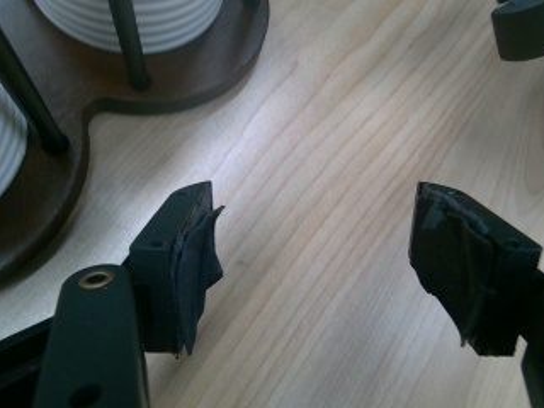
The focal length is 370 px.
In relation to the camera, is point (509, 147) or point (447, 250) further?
point (509, 147)

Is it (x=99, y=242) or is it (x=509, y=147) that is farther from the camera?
(x=509, y=147)

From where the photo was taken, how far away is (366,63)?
18.3 cm

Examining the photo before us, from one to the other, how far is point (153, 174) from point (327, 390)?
10.2 cm

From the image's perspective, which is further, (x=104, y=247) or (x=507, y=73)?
(x=507, y=73)

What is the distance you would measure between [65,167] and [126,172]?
21mm

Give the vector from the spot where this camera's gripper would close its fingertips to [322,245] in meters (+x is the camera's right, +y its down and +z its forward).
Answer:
(0.009, 0.015, 0.037)

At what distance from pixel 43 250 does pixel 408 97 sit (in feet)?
0.561

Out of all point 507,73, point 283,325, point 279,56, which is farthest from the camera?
point 507,73

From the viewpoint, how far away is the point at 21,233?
11.6 centimetres

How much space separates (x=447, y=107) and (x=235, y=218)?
0.410ft

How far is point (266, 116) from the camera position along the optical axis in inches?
6.32

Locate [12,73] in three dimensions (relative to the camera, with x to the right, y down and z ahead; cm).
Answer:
(-6.2, -3.1, 8.9)

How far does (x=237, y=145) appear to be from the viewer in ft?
0.503

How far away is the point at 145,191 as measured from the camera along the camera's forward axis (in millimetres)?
139

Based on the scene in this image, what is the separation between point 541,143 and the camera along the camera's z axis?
19.4 cm

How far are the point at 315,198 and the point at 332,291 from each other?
3.8cm

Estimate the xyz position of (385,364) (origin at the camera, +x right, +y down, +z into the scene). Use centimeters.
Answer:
(4.3, 6.1, 14.0)

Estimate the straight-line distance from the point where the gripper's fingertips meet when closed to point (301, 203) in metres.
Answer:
0.041

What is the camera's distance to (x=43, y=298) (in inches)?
4.76

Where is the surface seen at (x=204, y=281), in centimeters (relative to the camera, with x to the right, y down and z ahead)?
(-1.6, 1.8, 8.8)

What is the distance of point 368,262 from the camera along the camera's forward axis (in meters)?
0.151

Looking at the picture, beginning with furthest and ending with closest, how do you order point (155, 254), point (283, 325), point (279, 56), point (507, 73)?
point (507, 73) > point (279, 56) > point (283, 325) > point (155, 254)

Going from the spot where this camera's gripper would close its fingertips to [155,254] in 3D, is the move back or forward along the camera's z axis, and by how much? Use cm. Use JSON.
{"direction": "back", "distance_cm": 4.3}

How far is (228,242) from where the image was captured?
0.140m

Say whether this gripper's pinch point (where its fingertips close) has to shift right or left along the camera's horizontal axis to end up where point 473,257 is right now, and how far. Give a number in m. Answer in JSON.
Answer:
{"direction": "right", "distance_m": 0.030}

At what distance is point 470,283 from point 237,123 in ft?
0.362
